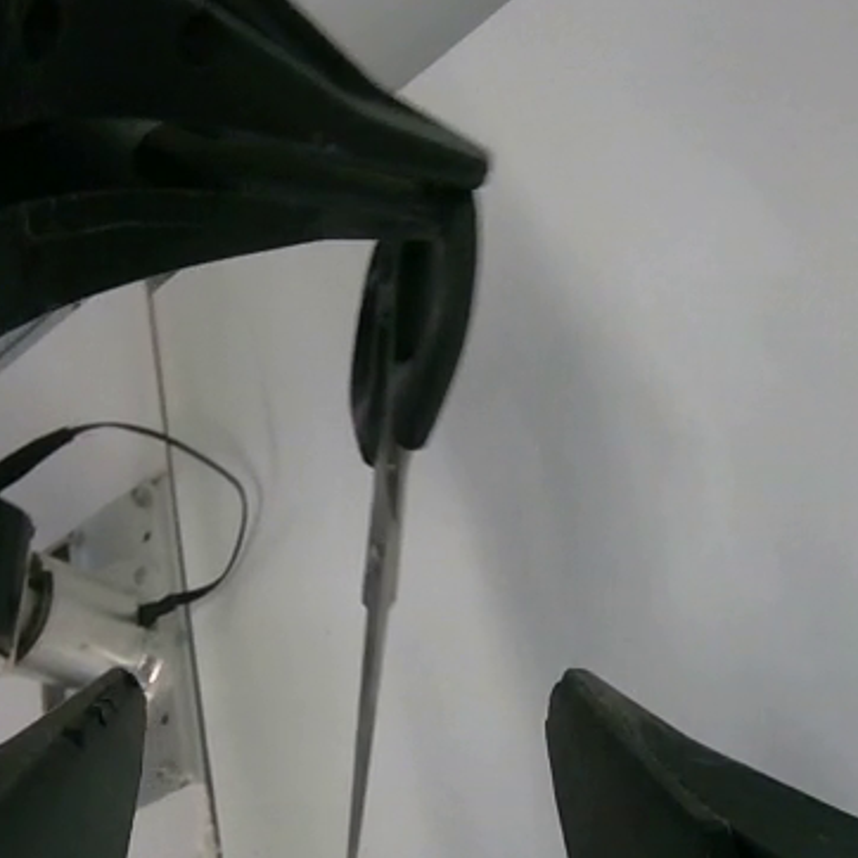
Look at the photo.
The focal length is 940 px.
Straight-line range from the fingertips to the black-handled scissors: 97 millimeters.
